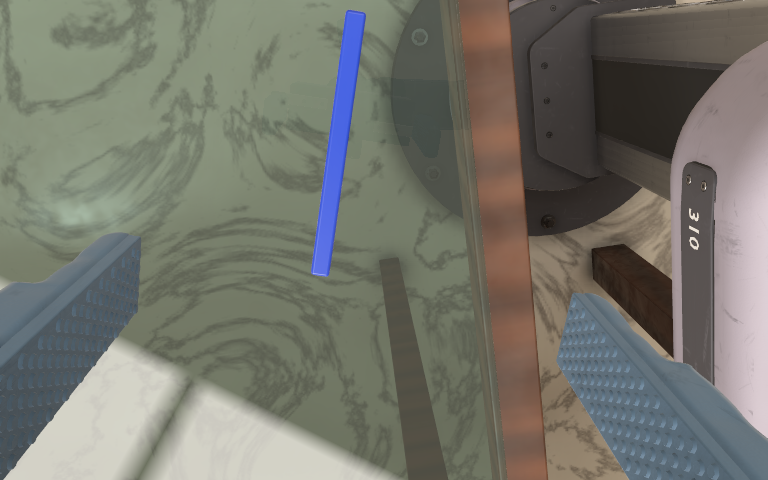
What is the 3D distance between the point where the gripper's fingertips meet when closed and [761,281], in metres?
0.160

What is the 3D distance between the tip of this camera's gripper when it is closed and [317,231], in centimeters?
19.1

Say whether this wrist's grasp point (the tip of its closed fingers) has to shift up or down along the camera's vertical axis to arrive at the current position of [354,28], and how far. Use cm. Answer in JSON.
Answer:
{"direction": "up", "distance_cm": 13.1}

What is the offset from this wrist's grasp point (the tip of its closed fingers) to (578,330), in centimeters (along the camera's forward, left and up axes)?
(-0.9, -6.5, -0.8)

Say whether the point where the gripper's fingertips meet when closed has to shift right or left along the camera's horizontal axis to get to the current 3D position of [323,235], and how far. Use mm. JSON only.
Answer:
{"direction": "left", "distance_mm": 27}

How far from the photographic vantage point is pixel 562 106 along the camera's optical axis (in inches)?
39.05

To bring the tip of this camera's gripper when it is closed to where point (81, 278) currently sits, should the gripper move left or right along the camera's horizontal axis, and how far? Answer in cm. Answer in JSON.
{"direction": "left", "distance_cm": 6.3}

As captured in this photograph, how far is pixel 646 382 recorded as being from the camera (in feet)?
0.511

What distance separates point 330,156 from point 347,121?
22 mm

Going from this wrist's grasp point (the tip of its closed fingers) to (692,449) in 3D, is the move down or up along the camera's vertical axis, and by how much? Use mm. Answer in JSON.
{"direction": "down", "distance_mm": 22}

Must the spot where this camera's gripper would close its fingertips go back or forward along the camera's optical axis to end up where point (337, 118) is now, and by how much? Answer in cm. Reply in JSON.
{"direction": "forward", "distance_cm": 16.9}

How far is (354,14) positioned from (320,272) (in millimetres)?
145

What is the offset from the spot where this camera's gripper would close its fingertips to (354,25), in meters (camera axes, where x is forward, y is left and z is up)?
(0.155, 0.007, 0.132)

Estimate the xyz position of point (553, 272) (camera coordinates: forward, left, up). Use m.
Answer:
(1.231, -0.305, -0.058)

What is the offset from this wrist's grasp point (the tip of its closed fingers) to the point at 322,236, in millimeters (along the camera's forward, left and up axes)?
(187, 27, 21)

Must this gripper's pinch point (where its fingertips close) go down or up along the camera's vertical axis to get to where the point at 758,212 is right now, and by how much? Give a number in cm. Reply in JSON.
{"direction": "up", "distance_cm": 2.9}

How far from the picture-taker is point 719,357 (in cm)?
28.8

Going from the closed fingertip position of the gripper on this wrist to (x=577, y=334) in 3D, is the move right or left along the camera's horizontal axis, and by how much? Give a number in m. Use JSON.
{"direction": "right", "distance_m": 0.065}

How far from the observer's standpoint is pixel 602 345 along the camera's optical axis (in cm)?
18.2
